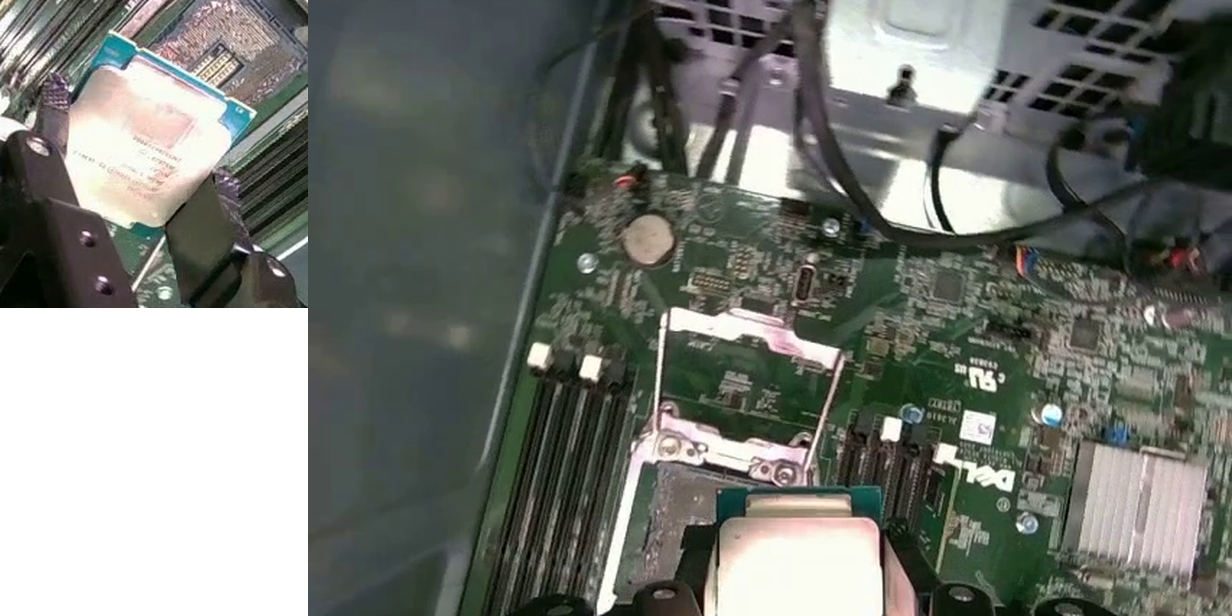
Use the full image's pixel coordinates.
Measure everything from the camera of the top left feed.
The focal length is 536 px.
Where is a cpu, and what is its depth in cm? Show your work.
Pixel: (152, 145)
Edges: (72, 102), (204, 178)
Size in pixels = √((204 - 72)² + (178 - 102)²) = 152 px
True size ≈ 4.3 cm
Distance = focal length · true size / size in pixels = 536 · 4.3 / 152 = 15.2 cm
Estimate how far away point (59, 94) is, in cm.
13.7
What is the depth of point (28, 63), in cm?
20.7
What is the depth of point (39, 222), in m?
0.087
